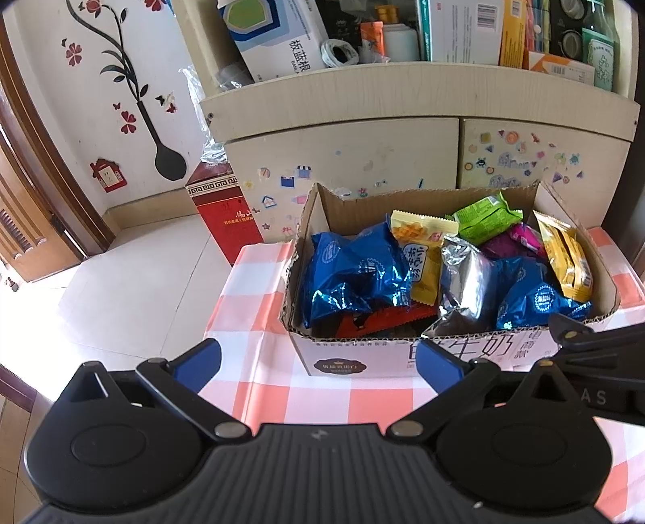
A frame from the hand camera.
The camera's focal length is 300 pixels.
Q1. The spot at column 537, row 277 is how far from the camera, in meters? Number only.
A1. 0.188

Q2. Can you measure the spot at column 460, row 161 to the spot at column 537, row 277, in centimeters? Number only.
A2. 16.5

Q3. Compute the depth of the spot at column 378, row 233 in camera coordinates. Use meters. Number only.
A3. 0.230

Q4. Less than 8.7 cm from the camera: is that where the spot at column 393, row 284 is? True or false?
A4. False

